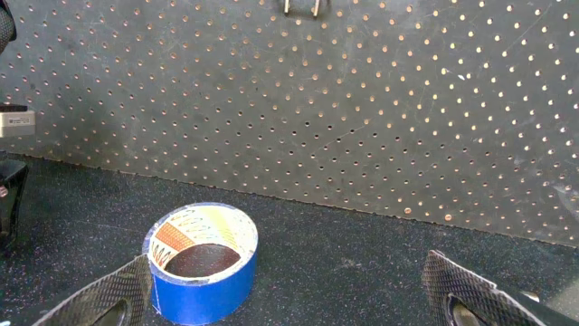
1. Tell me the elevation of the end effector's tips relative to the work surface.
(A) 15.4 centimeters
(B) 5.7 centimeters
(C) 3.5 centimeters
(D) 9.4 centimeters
(A) 15.4 centimeters
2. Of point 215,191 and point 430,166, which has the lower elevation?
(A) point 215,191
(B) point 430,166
(A) point 215,191
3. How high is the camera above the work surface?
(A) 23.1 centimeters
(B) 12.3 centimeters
(A) 23.1 centimeters
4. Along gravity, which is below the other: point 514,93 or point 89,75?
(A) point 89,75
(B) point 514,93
(A) point 89,75
